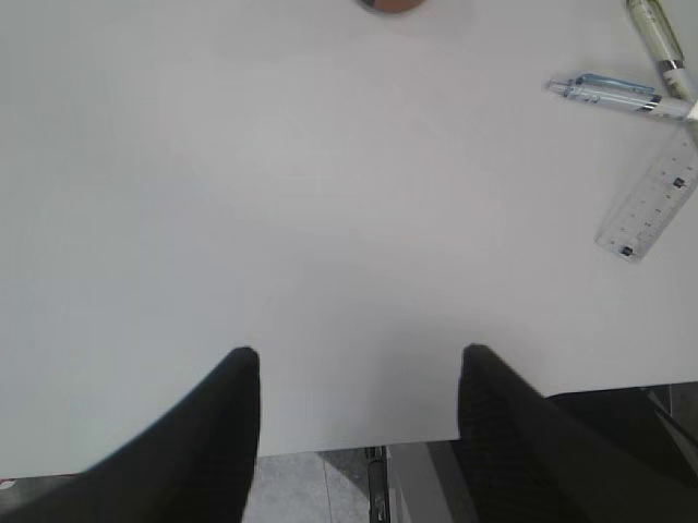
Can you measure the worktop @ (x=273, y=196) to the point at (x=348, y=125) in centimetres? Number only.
6.6
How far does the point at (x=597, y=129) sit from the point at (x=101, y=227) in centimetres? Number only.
31.9
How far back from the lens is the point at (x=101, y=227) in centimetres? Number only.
34.5
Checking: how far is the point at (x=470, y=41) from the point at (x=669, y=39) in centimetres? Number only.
12.0
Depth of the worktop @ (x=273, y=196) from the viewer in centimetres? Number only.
34.2
